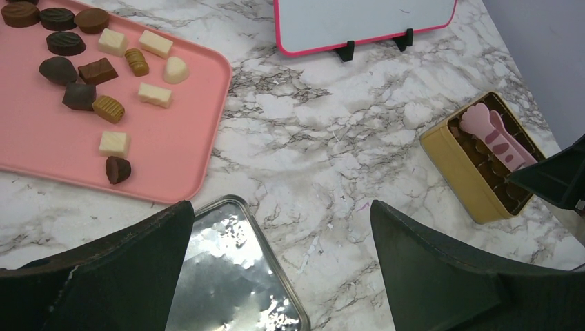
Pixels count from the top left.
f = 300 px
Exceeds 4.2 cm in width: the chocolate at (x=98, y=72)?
no
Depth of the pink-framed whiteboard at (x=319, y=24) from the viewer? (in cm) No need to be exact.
45 cm
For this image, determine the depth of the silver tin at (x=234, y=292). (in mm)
322 mm
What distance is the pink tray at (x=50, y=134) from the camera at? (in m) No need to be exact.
0.31 m
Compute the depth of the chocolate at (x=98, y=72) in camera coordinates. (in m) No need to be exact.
0.34 m
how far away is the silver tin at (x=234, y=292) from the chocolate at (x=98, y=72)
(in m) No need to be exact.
0.29 m
